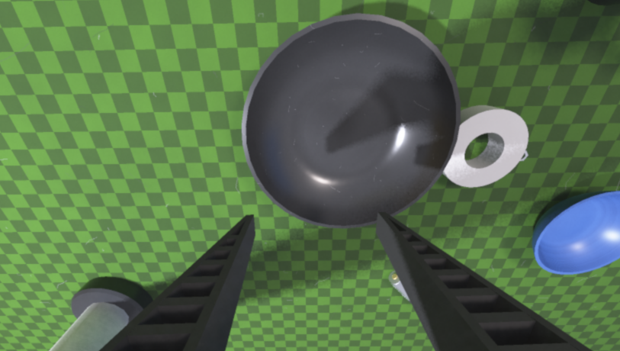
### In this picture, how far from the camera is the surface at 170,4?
about 0.170m

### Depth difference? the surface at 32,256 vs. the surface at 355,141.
about 0.059m

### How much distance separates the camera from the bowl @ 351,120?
about 0.204m

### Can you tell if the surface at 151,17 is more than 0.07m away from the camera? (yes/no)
yes

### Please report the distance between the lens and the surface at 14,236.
about 0.257m

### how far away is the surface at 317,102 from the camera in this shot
about 0.197m

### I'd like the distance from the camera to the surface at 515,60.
about 0.189m

